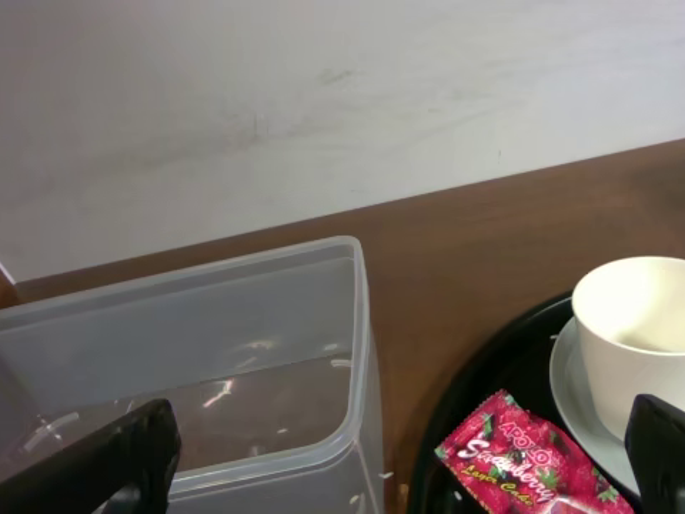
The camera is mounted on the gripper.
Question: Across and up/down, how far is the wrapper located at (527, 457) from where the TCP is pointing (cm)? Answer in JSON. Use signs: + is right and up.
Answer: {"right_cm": 6.6, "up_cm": -13.5}

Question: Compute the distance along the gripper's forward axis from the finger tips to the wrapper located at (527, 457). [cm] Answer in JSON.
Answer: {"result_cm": 10.6}

